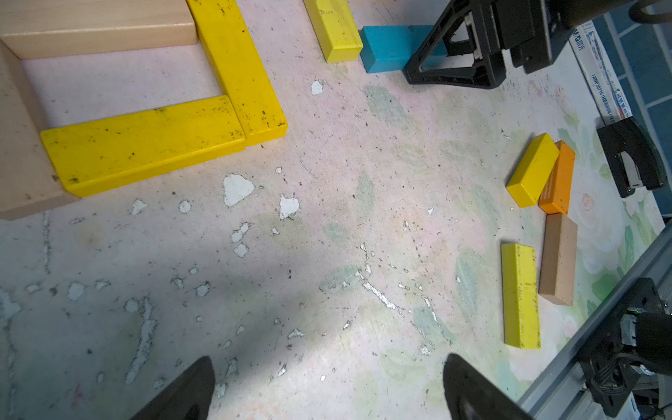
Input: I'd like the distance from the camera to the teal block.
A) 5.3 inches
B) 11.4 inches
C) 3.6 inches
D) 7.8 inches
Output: D) 7.8 inches
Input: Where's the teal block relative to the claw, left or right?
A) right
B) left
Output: A) right
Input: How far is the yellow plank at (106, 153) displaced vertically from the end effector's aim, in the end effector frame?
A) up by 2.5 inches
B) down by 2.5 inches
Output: A) up by 2.5 inches
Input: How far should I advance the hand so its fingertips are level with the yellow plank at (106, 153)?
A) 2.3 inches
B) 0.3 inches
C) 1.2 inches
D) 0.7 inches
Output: A) 2.3 inches
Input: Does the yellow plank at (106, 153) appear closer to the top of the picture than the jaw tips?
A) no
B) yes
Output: B) yes
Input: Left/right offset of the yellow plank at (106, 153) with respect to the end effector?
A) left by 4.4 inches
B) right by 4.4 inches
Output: A) left by 4.4 inches
